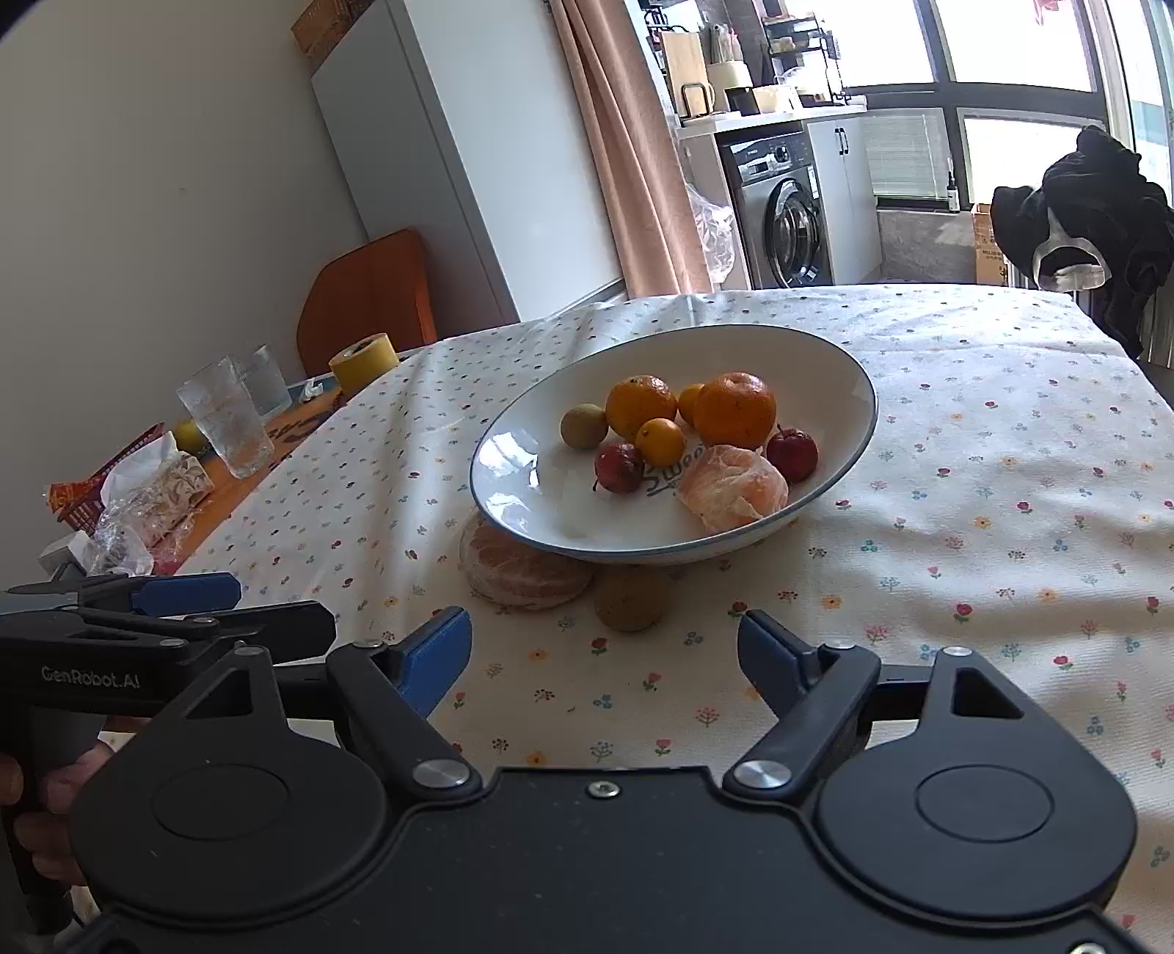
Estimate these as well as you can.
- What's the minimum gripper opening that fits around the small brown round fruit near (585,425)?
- 0.027 m
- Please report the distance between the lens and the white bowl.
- 0.295 m
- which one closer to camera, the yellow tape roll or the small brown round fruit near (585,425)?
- the small brown round fruit
